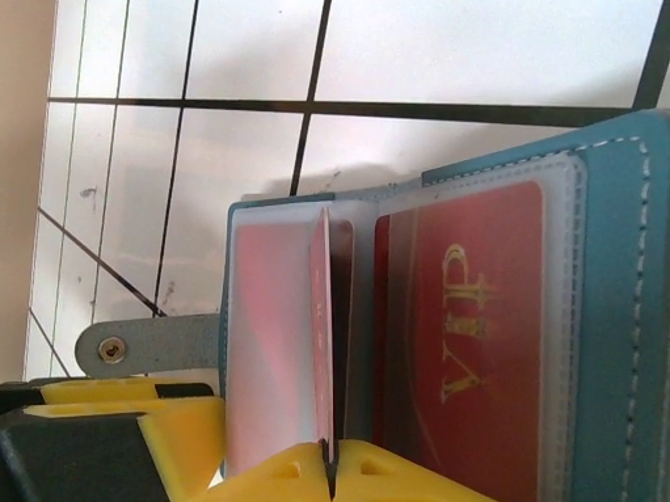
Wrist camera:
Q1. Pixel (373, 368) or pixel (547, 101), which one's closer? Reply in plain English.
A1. Looks like pixel (547, 101).

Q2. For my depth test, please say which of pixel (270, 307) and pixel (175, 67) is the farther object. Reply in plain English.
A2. Pixel (175, 67) is more distant.

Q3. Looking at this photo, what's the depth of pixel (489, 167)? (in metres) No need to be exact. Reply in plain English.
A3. Around 0.11 meters.

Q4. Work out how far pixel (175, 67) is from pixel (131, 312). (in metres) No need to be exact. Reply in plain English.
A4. About 0.13 meters.

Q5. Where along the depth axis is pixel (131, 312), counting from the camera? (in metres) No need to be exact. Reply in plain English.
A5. Around 0.28 meters.

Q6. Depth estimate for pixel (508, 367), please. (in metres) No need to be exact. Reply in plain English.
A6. About 0.10 meters from the camera.

